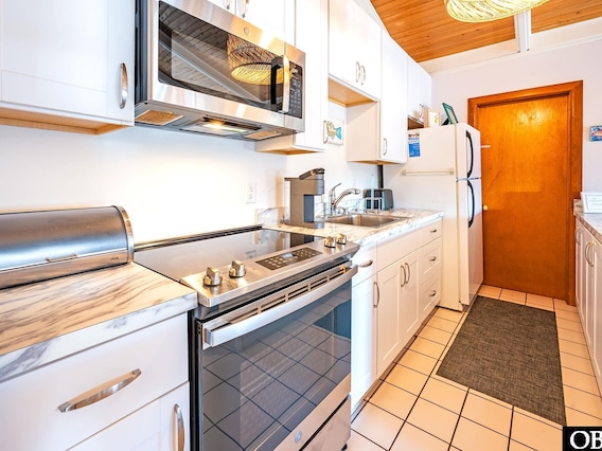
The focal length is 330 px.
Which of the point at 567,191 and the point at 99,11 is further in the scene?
the point at 567,191

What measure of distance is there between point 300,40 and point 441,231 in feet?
6.35

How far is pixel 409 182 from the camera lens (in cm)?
292

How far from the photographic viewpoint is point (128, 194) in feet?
4.28

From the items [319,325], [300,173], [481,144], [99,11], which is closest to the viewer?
[99,11]

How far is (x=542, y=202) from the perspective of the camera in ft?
9.99

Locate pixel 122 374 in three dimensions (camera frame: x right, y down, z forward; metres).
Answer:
(-0.37, 0.31, 0.69)

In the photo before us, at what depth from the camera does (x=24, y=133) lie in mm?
1048

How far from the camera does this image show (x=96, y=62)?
36.7 inches

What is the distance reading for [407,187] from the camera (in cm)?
294

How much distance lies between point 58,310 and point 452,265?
275 centimetres

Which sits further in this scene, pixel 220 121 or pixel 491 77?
pixel 491 77

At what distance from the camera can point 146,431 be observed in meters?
0.73

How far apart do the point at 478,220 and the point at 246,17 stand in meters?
2.75

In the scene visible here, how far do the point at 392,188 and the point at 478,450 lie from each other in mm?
2111

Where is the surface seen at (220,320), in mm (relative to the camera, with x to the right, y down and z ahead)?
(-202, 241, 831)

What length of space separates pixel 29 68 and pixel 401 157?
2.47 metres

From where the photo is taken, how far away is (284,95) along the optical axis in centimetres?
142

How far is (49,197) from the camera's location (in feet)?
3.62

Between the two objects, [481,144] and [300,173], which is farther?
[481,144]

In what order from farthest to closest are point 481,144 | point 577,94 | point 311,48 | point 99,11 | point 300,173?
point 481,144, point 577,94, point 300,173, point 311,48, point 99,11

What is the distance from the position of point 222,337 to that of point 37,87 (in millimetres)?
786

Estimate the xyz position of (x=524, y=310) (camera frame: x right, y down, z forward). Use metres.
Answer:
(1.93, 0.74, 2.79)
